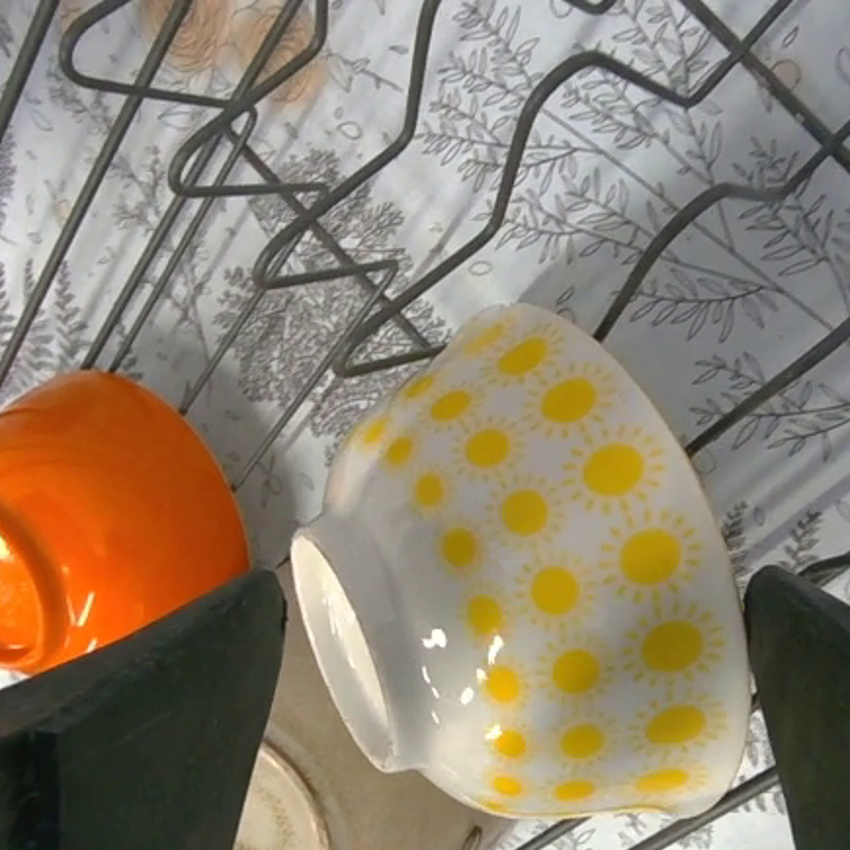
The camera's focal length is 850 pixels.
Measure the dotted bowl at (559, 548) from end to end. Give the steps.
Real size: about 8.7 cm
Edge pixels: (445, 353), (583, 815)
Size in the image = sqrt((583 - 445)^2 + (815 - 353)^2) = 482 px
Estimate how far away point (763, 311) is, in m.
0.222
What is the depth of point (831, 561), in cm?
23.0
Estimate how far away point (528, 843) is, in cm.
30.2
